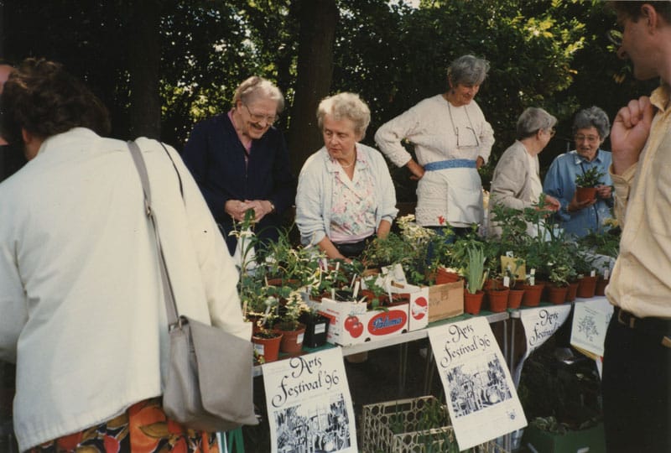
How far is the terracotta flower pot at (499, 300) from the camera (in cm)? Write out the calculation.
Edge pixels: (498, 289), (498, 312)
Actual span ≈ 10.9 cm
Span in pixels = 312 - 289 = 23 px
Focal length ≈ 540 px
Depth = focal length · actual span / span in pixels = 540 · 10.9 / 23 = 255.9 cm
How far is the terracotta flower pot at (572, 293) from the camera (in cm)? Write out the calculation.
Edge pixels: (573, 281), (570, 302)
Actual span ≈ 10.4 cm
Span in pixels = √((573 - 570)² + (302 - 281)²) = 21 px
Depth = focal length · actual span / span in pixels = 540 · 10.4 / 21 = 267.4 cm
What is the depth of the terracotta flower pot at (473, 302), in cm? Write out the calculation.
Edge pixels: (473, 293), (473, 315)
Actual span ≈ 10.1 cm
Span in pixels = 315 - 293 = 22 px
Depth = focal length · actual span / span in pixels = 540 · 10.1 / 22 = 247.9 cm
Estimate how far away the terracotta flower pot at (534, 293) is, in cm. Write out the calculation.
Edge pixels: (534, 284), (533, 307)
Actual span ≈ 11.0 cm
Span in pixels = √((534 - 533)² + (307 - 284)²) = 23 px
Depth = focal length · actual span / span in pixels = 540 · 11.0 / 23 = 258.3 cm
